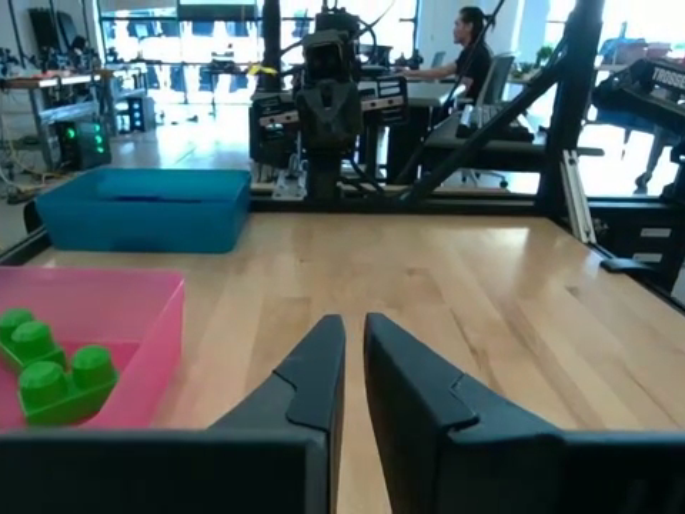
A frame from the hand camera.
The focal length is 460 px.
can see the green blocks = Yes.
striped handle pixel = No striped handle visible.
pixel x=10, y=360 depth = 33.9 centimetres.
